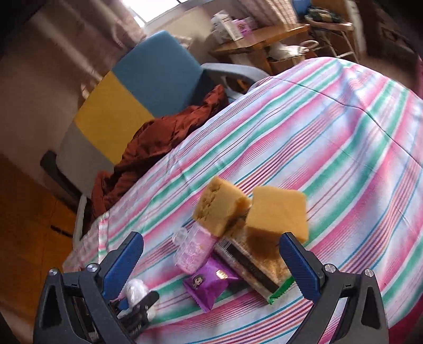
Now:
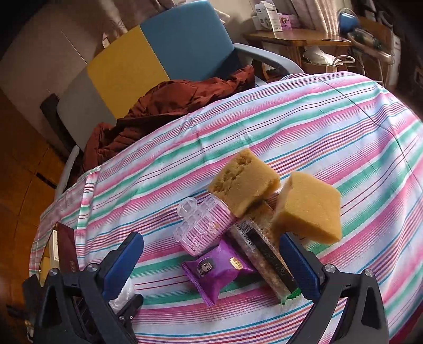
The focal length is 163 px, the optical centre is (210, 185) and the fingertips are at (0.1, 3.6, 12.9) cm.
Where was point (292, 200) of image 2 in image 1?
[256, 214]
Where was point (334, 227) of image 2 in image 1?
[299, 229]
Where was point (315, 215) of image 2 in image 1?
[279, 223]
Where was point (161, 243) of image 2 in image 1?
[167, 269]
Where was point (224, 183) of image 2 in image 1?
[203, 210]
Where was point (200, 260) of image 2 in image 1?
[193, 276]
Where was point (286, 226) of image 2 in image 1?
[258, 236]
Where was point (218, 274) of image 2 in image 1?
[208, 285]
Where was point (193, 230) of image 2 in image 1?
[184, 254]
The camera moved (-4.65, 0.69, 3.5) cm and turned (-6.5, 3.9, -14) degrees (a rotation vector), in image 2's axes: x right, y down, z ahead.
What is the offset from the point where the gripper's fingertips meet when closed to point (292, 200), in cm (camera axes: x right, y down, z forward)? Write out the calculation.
Same point in image 1: (256, 214)
Lens distortion: too large to triangulate
Depth by eye: about 13.2 cm
Right of the camera: about 7.3 cm
Down from the camera: about 1.4 cm
Offset = (right, down, depth) - fingertips = (7.3, 1.4, 13.2) - (0.1, 3.6, 12.9) = (7.2, -2.2, 0.3) cm
Between the fingers? no
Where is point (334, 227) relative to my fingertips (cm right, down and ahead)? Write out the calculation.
Same point in image 1: (299, 229)
Lens distortion: too large to triangulate
Depth by eye: about 11.2 cm
Right of the camera: about 11.1 cm
Down from the camera: about 3.7 cm
Offset = (right, down, depth) - fingertips = (11.1, 3.7, 11.2) - (0.1, 3.6, 12.9) = (11.0, 0.1, -1.7) cm
Between the fingers? no
